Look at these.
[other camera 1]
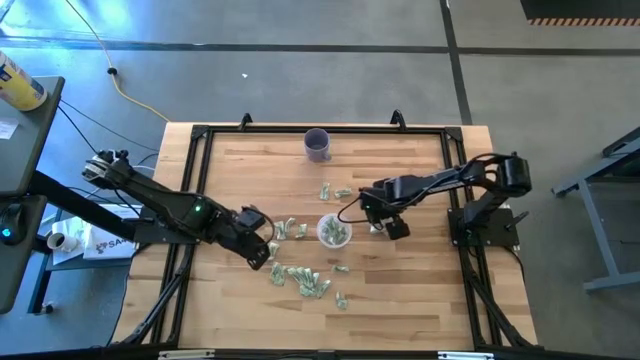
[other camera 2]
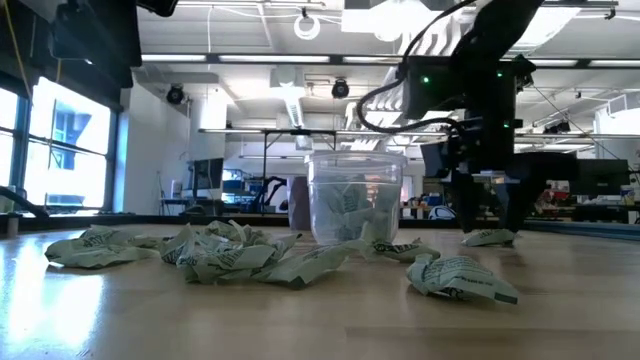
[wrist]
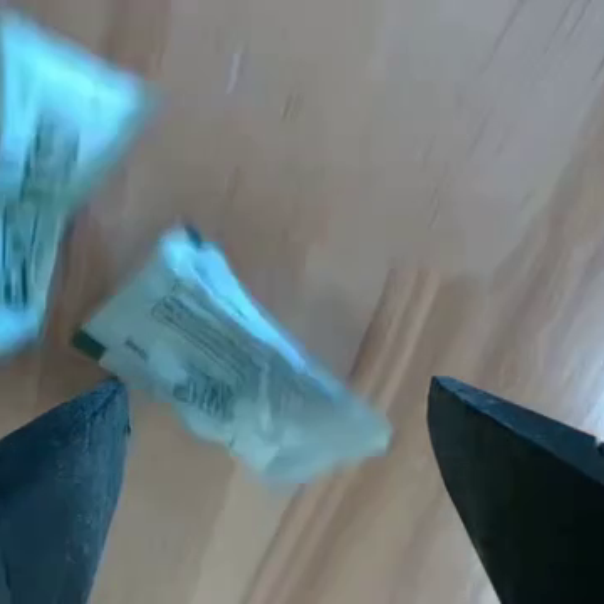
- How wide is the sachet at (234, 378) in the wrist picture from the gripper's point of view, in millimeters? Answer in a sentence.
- I'd put it at 28 millimeters.
